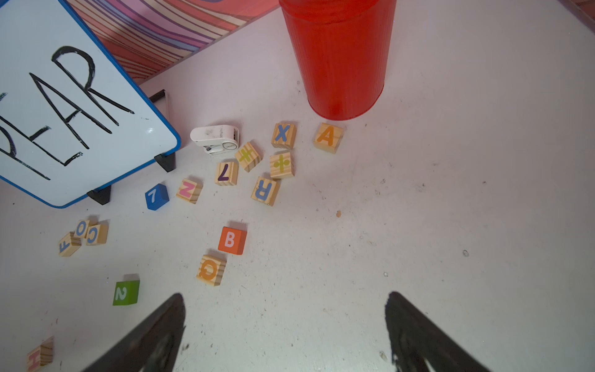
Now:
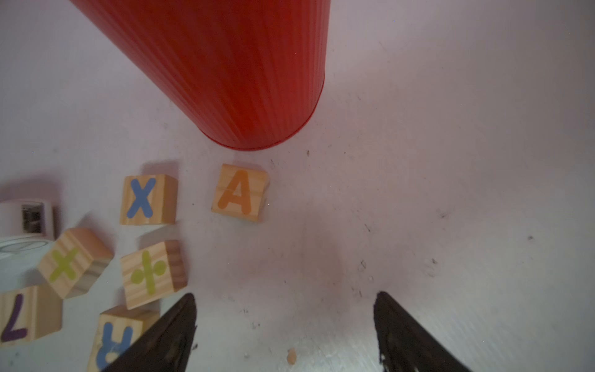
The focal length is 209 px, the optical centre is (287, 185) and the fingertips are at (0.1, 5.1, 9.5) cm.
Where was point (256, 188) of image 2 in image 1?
[336, 135]
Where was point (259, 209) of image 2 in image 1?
[336, 144]
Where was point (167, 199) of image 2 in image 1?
[292, 136]
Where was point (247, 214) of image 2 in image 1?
[330, 146]
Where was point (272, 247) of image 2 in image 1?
[338, 166]
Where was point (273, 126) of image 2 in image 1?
[351, 107]
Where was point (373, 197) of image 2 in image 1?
[397, 150]
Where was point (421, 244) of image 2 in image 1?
[418, 176]
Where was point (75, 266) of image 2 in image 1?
[250, 156]
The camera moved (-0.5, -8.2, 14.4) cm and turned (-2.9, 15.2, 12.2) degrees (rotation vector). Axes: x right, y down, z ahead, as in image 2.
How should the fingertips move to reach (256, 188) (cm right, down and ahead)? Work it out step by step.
In image 1: (336, 135)
Lens distortion: small, but non-square pixels can throw off triangulation
Depth ≈ 13.2 cm
Right of the camera = (x - centre x) × depth / focal length = (256 - 287) × 13.2 / 209 = -2.0 cm
Down from the camera = (y - centre y) × depth / focal length = (188 - 185) × 13.2 / 209 = 0.2 cm
Offset = (right, down, depth) - fingertips = (-2.0, 0.2, 13.2) - (0.1, 5.1, 9.5) = (-2.1, -4.9, 3.7) cm
Between the fingers? no
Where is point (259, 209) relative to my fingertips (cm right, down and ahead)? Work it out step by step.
In image 1: (336, 144)
Lens distortion: small, but non-square pixels can throw off triangulation
Depth ≈ 13.1 cm
Right of the camera = (x - centre x) × depth / focal length = (259 - 287) × 13.1 / 209 = -1.8 cm
Down from the camera = (y - centre y) × depth / focal length = (209 - 185) × 13.1 / 209 = 1.5 cm
Offset = (right, down, depth) - fingertips = (-1.8, 1.5, 13.1) - (0.1, 5.1, 9.5) = (-1.9, -3.6, 3.6) cm
Between the fingers? no
